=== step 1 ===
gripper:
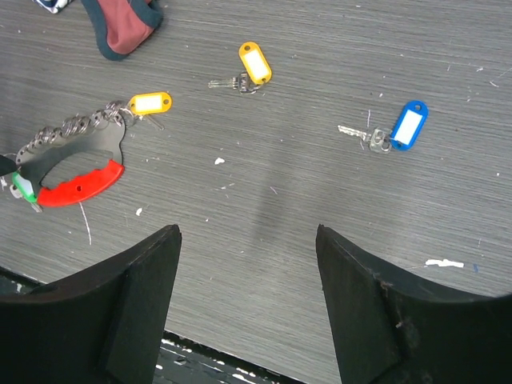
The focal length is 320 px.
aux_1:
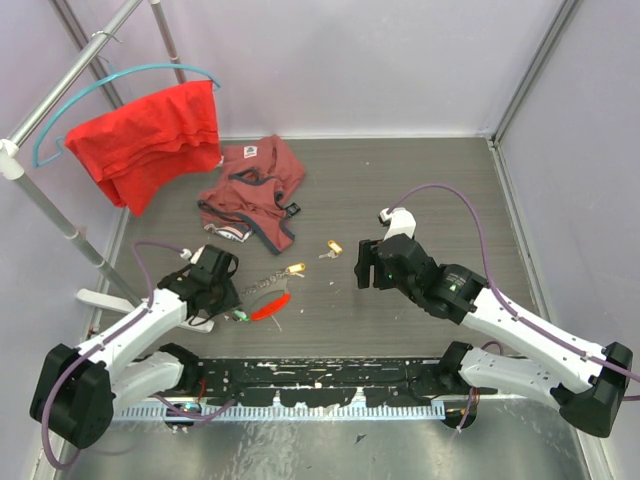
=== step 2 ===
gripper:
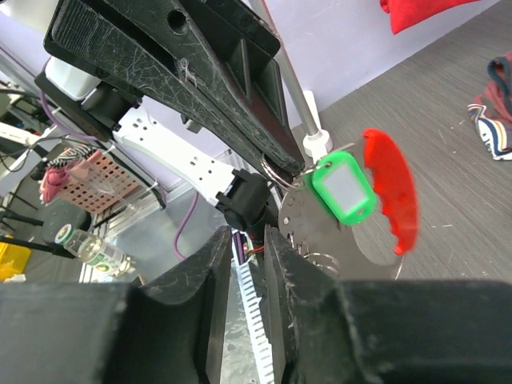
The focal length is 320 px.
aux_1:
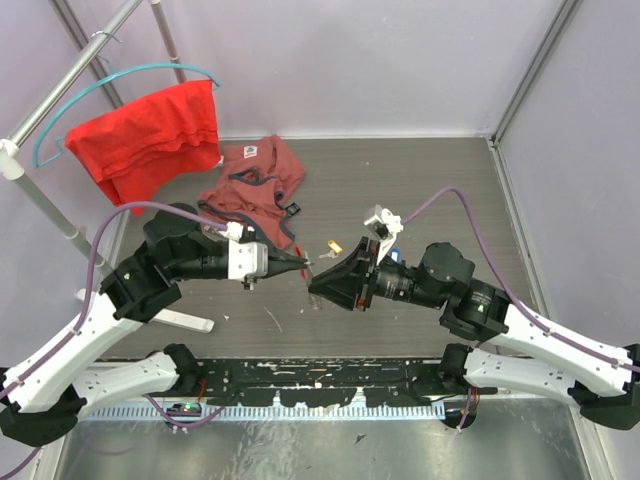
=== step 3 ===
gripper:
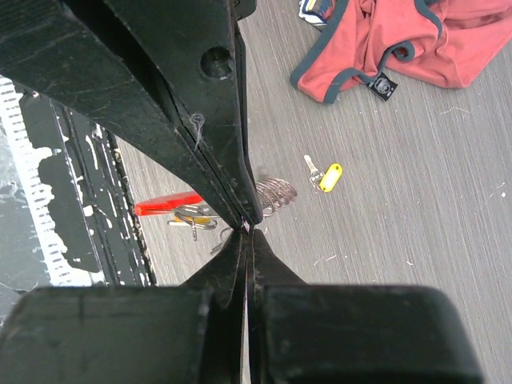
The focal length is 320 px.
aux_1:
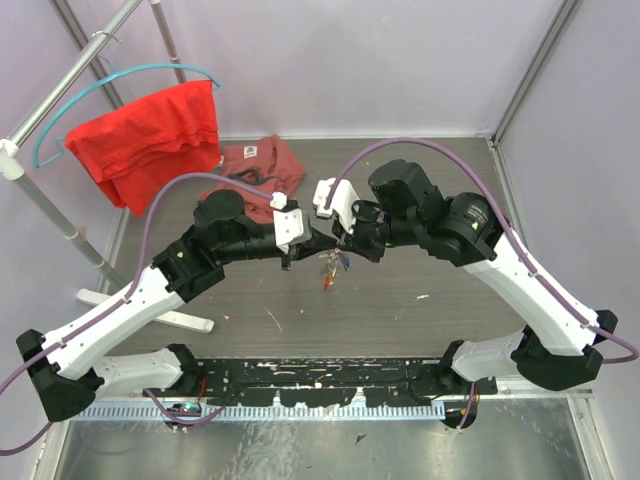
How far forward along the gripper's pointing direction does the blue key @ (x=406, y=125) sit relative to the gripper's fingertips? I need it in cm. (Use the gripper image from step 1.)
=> 15.2
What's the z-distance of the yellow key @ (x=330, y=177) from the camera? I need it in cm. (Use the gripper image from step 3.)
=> 48.7
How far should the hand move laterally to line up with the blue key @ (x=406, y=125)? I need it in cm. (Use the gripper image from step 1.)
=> 14.5 right
